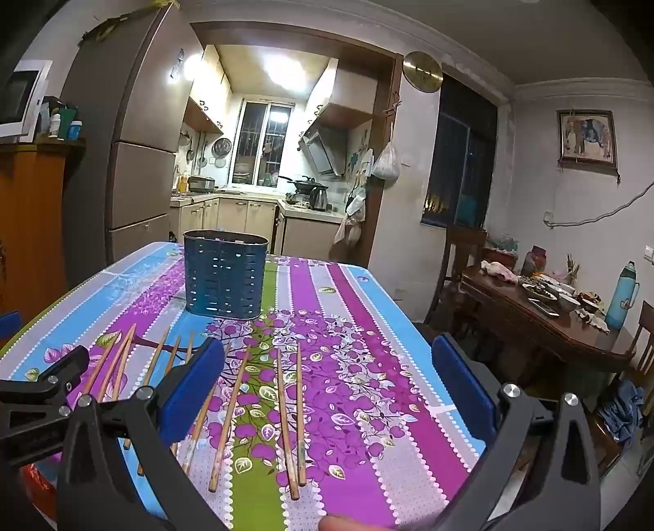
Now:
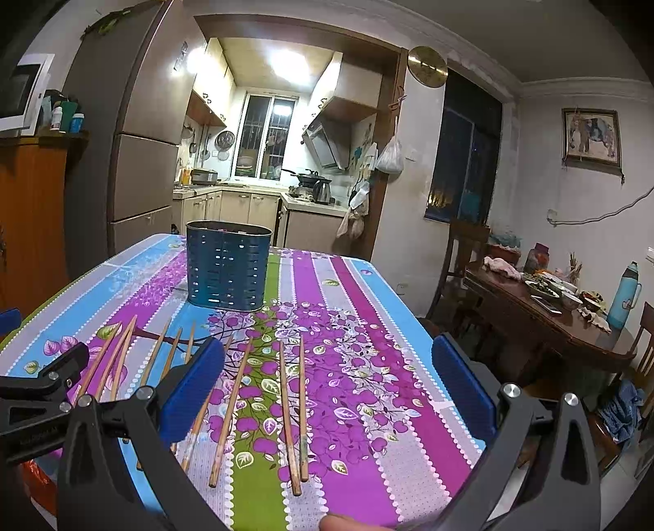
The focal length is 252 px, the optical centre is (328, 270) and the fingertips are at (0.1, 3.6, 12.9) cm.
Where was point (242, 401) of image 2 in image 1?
[240, 408]
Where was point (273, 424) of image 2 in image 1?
[271, 430]
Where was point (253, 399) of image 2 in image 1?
[251, 406]
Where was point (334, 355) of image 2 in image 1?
[330, 362]
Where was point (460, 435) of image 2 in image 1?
[457, 439]
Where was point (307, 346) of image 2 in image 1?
[304, 354]
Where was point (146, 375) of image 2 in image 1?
[146, 382]
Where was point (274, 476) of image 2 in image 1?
[273, 481]
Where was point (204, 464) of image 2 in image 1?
[204, 470]
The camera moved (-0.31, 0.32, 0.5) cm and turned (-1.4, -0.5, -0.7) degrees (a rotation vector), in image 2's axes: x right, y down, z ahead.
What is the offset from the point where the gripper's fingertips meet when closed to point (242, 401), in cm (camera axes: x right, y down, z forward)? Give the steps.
Same point in image 1: (240, 408)
Lens distortion: too large to triangulate
Estimated depth ≈ 24.8 cm
Right of the camera ≈ -9.9 cm
Down from the camera ≈ 15.0 cm
Offset = (right, down, depth) - fingertips = (-9.9, 15.0, 24.8) - (0.1, 3.6, 12.9) = (-10.0, 11.4, 11.9) cm
Between the fingers? no
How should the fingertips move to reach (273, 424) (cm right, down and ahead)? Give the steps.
Same point in image 1: (271, 430)
Lens distortion: too large to triangulate
Estimated depth ≈ 22.8 cm
Right of the camera ≈ -5.9 cm
Down from the camera ≈ 16.5 cm
Offset = (right, down, depth) - fingertips = (-5.9, 16.5, 22.8) - (0.1, 3.6, 12.9) = (-6.0, 12.9, 9.9) cm
Between the fingers? no
